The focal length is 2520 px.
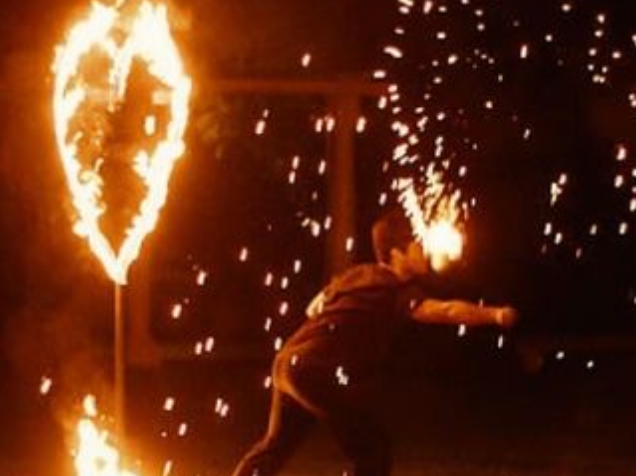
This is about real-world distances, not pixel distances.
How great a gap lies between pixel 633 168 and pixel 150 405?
281 inches

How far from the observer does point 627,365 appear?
78.7ft

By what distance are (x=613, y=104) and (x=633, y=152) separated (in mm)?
704

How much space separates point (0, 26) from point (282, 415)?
10089 mm

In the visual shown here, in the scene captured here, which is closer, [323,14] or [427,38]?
[427,38]

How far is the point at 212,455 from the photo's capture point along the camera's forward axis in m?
18.3

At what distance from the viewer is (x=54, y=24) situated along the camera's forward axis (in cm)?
2126

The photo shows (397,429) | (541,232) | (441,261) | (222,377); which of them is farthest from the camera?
(222,377)

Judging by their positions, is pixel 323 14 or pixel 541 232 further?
pixel 323 14

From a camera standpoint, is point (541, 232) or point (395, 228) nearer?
point (395, 228)

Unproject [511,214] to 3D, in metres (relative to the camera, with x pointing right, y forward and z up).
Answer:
(1.18, 15.36, 0.15)

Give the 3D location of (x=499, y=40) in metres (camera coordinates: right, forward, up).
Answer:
(0.98, 13.62, 1.06)

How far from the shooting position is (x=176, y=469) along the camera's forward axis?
17579mm

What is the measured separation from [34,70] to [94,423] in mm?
3265

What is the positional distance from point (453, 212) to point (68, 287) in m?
5.20

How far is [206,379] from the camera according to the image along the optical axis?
23667 millimetres

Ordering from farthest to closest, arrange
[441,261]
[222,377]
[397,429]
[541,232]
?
[222,377]
[397,429]
[541,232]
[441,261]

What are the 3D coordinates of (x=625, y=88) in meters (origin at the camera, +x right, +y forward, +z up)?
(1.80, 14.83, 0.88)

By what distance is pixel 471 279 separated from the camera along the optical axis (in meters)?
16.1

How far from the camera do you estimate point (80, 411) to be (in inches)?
717

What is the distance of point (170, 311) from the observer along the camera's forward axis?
26955 mm

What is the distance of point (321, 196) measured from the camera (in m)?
26.3

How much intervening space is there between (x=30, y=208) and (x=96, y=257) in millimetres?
850
